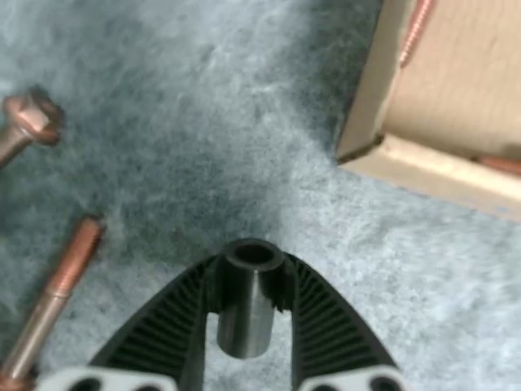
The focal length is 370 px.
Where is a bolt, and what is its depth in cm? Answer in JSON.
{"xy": [33, 117], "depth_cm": 12.0}
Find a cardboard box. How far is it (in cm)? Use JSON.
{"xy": [440, 112], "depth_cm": 12.7}
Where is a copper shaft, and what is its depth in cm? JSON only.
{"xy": [20, 360], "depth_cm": 12.7}
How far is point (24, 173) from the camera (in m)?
0.132
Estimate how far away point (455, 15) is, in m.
0.126
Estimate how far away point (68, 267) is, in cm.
12.7
